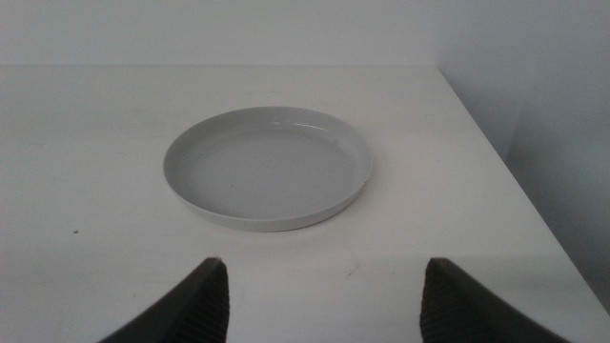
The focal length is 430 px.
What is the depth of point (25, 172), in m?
0.398
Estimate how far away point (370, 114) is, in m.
0.502
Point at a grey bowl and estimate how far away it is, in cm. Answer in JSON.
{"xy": [269, 166], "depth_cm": 41.0}
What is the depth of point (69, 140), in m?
0.445
